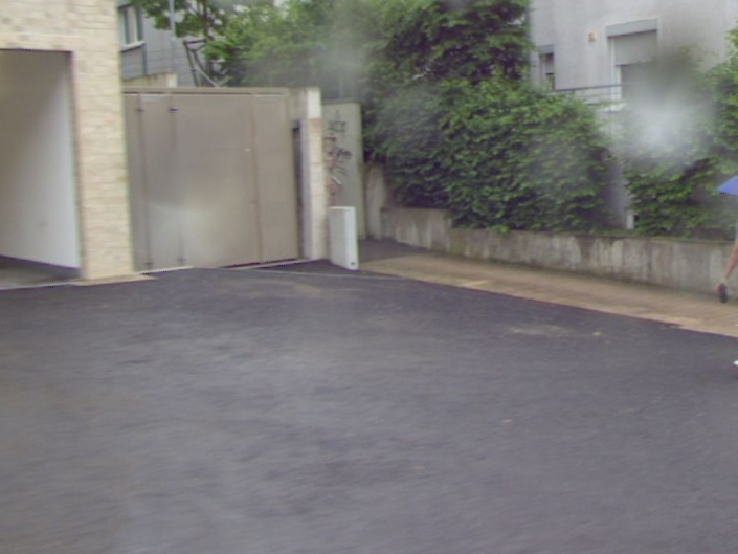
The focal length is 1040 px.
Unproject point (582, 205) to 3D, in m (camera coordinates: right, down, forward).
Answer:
(3.40, -1.09, 16.24)

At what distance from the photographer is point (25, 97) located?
44.1ft

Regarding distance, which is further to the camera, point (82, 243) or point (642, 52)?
point (642, 52)

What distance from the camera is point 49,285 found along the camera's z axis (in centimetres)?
1196

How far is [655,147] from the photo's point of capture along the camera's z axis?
47.9 ft

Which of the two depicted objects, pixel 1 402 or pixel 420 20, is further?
pixel 420 20

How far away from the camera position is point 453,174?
59.8 feet

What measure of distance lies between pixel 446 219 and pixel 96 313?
924 cm

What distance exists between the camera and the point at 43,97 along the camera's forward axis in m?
13.0

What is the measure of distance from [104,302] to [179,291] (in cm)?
99

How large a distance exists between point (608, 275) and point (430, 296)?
3806 mm

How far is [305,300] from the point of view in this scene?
448 inches

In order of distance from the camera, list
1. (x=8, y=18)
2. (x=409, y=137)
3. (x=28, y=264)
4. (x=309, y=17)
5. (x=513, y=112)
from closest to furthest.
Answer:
(x=8, y=18) < (x=28, y=264) < (x=513, y=112) < (x=409, y=137) < (x=309, y=17)

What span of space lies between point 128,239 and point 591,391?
934 cm

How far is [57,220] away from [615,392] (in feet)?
25.6

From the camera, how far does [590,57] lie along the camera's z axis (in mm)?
18345

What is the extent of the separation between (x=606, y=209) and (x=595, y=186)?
54 centimetres

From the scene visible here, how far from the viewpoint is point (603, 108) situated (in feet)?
59.6

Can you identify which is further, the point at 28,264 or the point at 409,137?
the point at 409,137

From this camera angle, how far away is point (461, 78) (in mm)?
18177

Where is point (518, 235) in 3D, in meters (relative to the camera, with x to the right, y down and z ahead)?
(2.49, -0.67, 17.02)

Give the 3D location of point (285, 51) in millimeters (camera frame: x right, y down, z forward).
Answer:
(-1694, -4449, 21378)

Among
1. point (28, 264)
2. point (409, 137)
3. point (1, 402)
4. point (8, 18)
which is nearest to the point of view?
point (1, 402)
